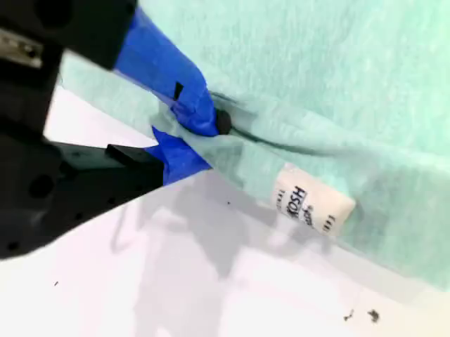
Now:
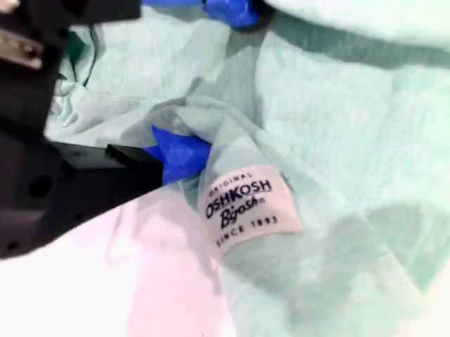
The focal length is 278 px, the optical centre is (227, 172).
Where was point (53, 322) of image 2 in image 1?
[59, 263]
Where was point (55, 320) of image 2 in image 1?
[62, 261]
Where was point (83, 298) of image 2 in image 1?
[96, 232]
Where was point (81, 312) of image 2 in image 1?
[92, 247]
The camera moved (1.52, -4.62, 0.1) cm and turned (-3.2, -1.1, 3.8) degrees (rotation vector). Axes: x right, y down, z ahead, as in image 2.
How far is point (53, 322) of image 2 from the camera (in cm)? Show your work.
In image 1: (59, 263)
Lens distortion: small
Corrected for the turn = (59, 263) rotated by (3.2, 1.1, -3.8) degrees = (75, 256)
Disparity in y = 256 − 322 = -66 px
Pixels from centre = 256 − 172 = 84 px
Depth = (focal length × move down − pixels from centre × move ahead) ÷ disparity = (278 × (-4.62) − 84 × 0.1) ÷ (-66) = (-1284.36 − 8.4) ÷ (-66) = -1292.76 ÷ (-66) = 19.6 cm
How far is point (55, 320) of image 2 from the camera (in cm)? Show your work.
In image 1: (62, 261)
Lens distortion: small
Corrected for the turn = (62, 261) rotated by (3.2, 1.1, -3.8) degrees = (77, 254)
Disparity in y = 254 − 320 = -66 px
Pixels from centre = 254 − 172 = 82 px
Depth = (focal length × move down − pixels from centre × move ahead) ÷ disparity = (278 × (-4.62) − 82 × 0.1) ÷ (-66) = (-1284.36 − 8.2) ÷ (-66) = -1292.56 ÷ (-66) = 19.6 cm
